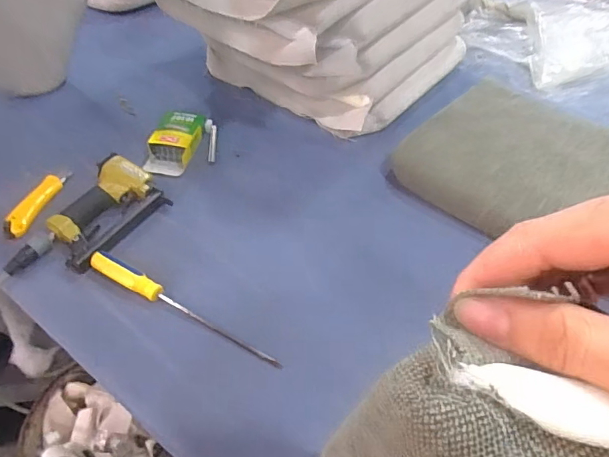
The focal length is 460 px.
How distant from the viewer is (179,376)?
0.542 meters

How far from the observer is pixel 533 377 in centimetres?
15.7

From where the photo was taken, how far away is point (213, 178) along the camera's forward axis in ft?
2.622

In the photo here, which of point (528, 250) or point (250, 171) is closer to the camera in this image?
point (528, 250)

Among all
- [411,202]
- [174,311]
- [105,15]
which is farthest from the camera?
[105,15]

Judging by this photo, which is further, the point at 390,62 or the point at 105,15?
the point at 105,15

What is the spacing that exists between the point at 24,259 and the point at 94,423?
0.459 metres

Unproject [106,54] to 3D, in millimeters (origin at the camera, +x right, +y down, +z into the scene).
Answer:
(-469, -411, 1047)

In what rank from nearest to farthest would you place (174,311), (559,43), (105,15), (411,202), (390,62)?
(174,311) → (411,202) → (390,62) → (105,15) → (559,43)

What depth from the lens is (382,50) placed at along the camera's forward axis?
84.9 centimetres

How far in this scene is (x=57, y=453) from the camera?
2.845 feet

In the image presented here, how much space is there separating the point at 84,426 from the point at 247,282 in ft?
1.870

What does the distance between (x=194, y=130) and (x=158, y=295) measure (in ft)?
1.191

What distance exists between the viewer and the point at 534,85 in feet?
4.501

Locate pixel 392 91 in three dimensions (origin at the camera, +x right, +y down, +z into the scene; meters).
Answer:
(0.171, -0.272, 0.925)

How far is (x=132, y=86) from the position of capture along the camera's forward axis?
986 mm

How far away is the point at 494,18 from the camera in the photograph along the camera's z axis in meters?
1.678

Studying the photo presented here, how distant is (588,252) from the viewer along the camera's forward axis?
0.157 meters

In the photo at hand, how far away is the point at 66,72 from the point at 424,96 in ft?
2.588

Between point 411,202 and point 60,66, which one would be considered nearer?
point 411,202

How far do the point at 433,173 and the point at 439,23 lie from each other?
0.397 meters

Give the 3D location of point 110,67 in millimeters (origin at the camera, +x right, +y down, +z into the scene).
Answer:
(-447, -370, 1018)

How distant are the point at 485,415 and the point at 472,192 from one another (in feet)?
2.117
